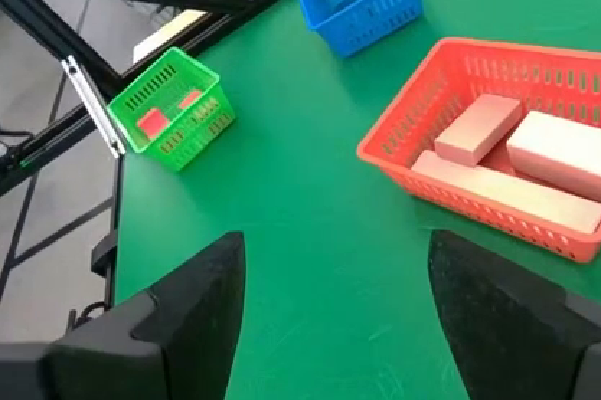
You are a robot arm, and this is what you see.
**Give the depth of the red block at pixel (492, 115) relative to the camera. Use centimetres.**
About 31.1 cm.

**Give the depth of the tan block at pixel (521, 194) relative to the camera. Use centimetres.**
About 27.6 cm.

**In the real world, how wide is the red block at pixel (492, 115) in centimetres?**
About 3.1 cm.

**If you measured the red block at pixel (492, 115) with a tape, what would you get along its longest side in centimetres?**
About 6.0 cm.

